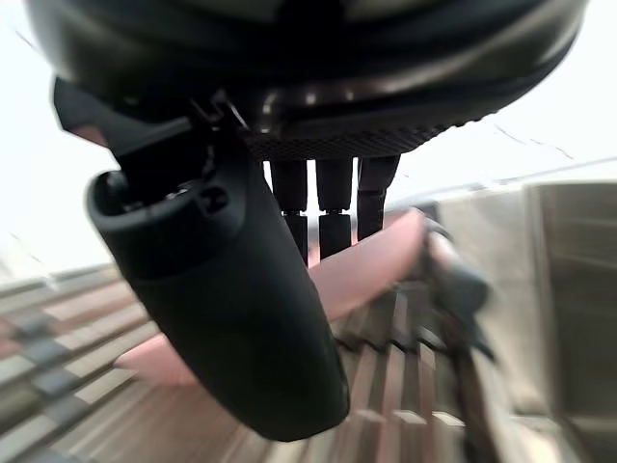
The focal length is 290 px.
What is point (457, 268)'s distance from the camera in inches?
5.35

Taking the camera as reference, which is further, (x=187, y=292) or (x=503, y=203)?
(x=503, y=203)

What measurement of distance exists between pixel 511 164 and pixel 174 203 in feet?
1.32

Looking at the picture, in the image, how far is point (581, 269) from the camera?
0.545ft

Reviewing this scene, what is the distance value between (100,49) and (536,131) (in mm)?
418

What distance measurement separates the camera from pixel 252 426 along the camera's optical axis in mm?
76

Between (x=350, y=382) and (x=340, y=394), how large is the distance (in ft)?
0.32

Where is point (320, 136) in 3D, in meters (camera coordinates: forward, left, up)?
(0.065, -0.002, 0.022)

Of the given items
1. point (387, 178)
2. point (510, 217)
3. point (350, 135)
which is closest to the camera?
point (350, 135)

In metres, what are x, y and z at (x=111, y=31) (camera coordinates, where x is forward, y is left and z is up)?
(0.041, 0.028, 0.029)

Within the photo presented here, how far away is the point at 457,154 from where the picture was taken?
36.3cm

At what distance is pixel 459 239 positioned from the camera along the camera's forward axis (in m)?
0.23

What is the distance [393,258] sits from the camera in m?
0.12

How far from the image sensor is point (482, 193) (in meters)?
0.22

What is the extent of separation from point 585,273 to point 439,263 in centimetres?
10.0

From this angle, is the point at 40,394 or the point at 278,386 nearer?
the point at 278,386

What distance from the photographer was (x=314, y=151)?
74 mm

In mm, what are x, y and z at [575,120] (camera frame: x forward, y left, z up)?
(319, -291, 127)

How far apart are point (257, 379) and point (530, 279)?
22.0 cm

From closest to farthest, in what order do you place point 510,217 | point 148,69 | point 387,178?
point 148,69, point 387,178, point 510,217

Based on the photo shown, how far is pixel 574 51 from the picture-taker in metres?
0.31

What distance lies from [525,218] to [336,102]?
21.2 cm

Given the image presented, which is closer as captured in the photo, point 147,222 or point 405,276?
point 147,222
